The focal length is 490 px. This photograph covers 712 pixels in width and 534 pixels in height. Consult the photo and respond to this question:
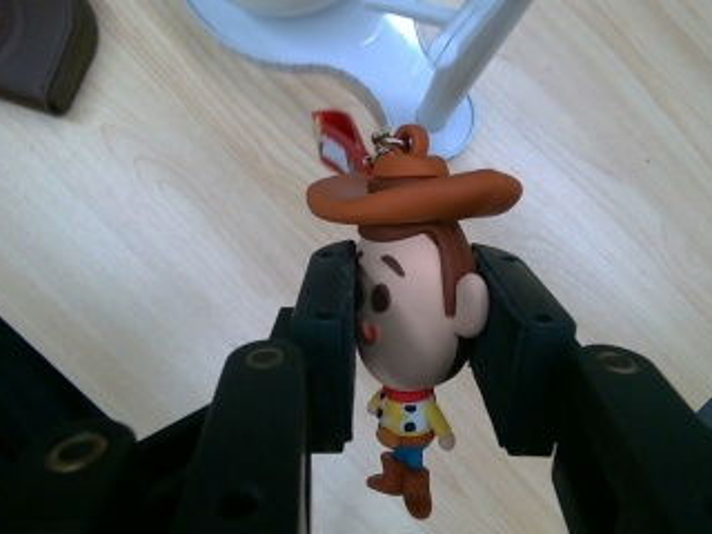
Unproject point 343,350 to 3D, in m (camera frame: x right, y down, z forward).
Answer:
(-0.002, 0.013, 0.078)

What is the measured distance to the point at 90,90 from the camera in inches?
12.66

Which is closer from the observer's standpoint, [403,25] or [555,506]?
[403,25]

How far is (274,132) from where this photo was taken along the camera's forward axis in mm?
325

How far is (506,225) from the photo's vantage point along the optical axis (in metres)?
0.331

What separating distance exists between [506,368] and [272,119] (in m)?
0.282

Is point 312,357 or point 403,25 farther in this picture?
point 403,25

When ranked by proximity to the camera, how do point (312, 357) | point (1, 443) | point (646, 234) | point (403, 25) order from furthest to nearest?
point (1, 443) → point (646, 234) → point (403, 25) → point (312, 357)

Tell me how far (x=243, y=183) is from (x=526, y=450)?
11.03 inches

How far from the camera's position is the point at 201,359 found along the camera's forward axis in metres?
0.333

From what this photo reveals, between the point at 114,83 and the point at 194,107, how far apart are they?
5.4 centimetres

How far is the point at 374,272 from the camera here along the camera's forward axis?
96 millimetres

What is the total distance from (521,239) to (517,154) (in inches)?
2.29

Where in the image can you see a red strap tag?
(339,141)

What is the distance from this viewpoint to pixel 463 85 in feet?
0.752

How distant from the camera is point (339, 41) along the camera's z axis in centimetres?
30.8

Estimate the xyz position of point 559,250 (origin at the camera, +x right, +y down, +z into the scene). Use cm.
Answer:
(14.3, -1.2, 33.3)

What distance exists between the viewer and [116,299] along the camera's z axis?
0.330m
